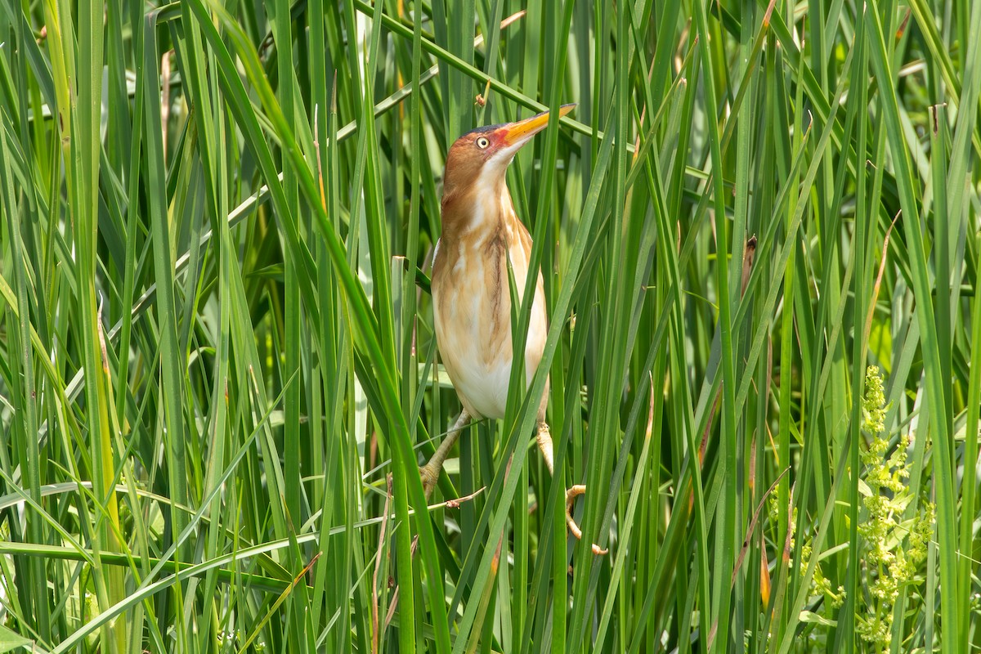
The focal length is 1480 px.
Input: Estimate how far the spot at (605, 423) lies from the bird at (486, 288) in the physical scene. I need it in millimetres. Format: JSON
Output: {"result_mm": 230}
Input: please estimate depth for the spot at (473, 293)
I need it in millimetres. Format: JSON
Output: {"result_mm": 883}
Input: Check whether the distance from the camera to the bird at (486, 288) exceeds 500 millimeters. Format: JSON
Output: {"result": true}
Input: What's the camera's distance to the spot at (472, 350) in millimetres? Format: JSON
Output: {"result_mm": 881}
Input: So which is further, the spot at (492, 315) or the spot at (605, 423)? Format: JSON
Output: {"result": "spot at (492, 315)"}
